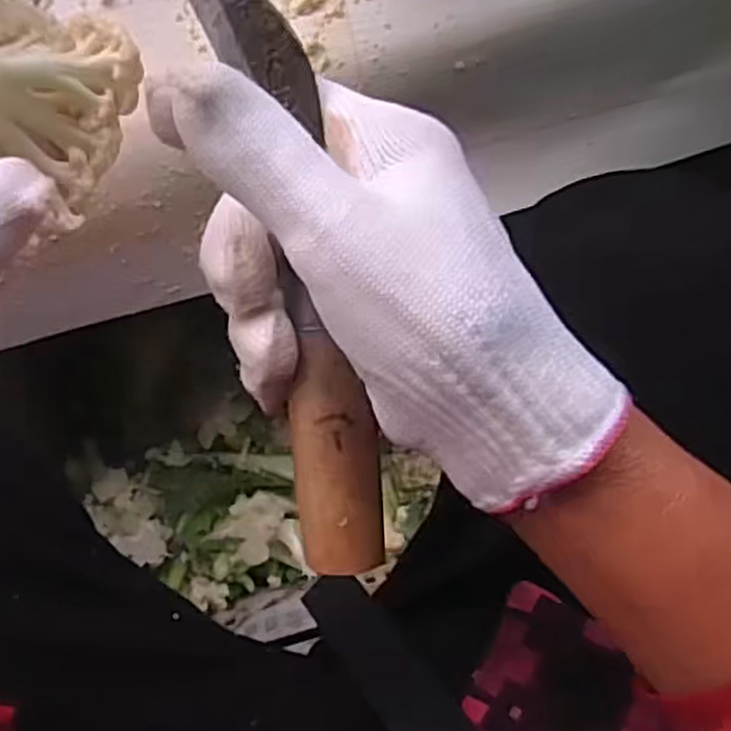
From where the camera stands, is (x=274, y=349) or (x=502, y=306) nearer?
(x=502, y=306)

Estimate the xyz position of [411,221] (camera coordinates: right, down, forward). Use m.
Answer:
(0.009, -0.035, 0.203)

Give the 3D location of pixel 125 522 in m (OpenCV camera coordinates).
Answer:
(-0.195, 0.127, 0.603)

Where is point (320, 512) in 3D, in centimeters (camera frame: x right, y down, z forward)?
(-1.5, 4.5, 23.9)

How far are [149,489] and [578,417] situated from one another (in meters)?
0.49

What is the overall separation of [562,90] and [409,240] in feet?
1.05

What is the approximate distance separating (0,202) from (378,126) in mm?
103

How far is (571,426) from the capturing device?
209 millimetres

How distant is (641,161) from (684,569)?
0.36 m

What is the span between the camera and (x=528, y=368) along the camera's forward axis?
0.678ft

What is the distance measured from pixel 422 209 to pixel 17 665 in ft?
0.91

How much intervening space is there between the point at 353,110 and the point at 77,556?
28.1 centimetres

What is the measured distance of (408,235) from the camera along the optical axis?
7.91 inches

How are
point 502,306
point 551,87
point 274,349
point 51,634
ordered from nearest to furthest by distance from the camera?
1. point 502,306
2. point 274,349
3. point 51,634
4. point 551,87

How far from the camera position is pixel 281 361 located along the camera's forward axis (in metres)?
0.23

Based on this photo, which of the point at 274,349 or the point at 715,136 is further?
the point at 715,136

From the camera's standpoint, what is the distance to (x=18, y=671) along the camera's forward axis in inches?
13.10

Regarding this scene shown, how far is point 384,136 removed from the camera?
222 mm

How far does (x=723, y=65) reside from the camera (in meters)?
0.49

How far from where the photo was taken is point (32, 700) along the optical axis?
0.33 metres

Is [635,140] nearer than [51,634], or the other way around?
[51,634]

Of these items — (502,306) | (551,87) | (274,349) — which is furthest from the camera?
(551,87)

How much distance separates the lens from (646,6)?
1.513ft
